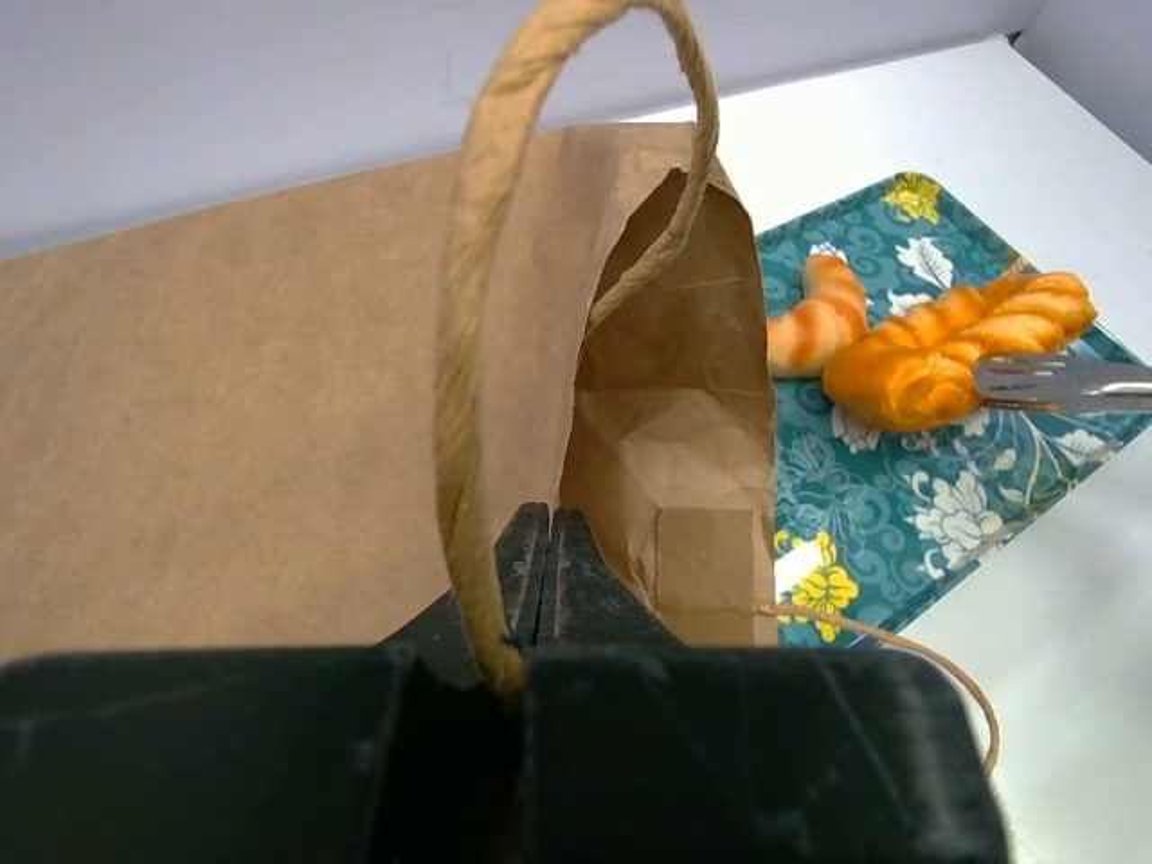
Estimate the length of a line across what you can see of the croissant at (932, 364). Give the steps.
Actual size ~ 16.5 cm
Endpoints: (843, 405), (1087, 294)
Apparent size = sqrt((1087 - 843)**2 + (405 - 294)**2) = 268 px
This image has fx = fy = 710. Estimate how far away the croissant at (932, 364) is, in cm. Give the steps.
Depth = focal length * actual size / apparent size = 710 * 16.5 / 268 = 43.7 cm
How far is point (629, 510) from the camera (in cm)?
29.0
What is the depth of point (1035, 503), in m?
0.445
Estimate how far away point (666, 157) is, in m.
0.171
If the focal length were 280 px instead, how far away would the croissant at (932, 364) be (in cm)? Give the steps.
Depth = focal length * actual size / apparent size = 280 * 16.5 / 268 = 17.2 cm
